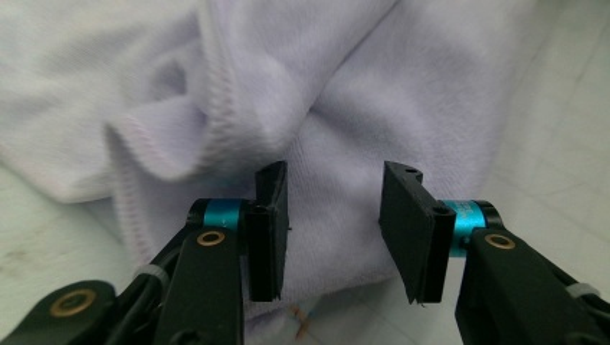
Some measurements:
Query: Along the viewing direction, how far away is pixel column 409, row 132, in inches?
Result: 5.0in
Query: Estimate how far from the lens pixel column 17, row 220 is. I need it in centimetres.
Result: 12.1cm
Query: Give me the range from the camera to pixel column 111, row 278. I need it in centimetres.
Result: 11.0cm
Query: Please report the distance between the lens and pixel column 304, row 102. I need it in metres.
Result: 0.127m
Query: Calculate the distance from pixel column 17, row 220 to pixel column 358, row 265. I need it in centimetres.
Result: 13.2cm
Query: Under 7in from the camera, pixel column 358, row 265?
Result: Yep
